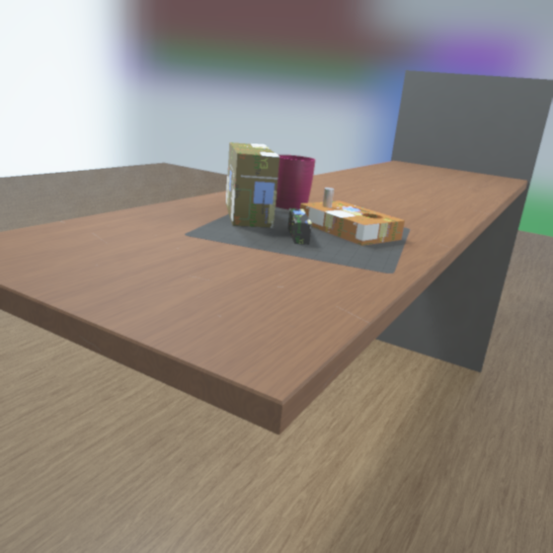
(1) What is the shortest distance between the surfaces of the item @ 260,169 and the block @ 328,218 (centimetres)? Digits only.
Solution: 5
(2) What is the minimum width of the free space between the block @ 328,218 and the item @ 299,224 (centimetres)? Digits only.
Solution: 3
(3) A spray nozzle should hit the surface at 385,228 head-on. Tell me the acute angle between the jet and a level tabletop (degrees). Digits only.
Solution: 1
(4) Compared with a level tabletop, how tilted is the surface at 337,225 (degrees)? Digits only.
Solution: 90
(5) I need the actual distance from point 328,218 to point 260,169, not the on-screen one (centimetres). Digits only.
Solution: 14
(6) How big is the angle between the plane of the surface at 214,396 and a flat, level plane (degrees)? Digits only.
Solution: 90
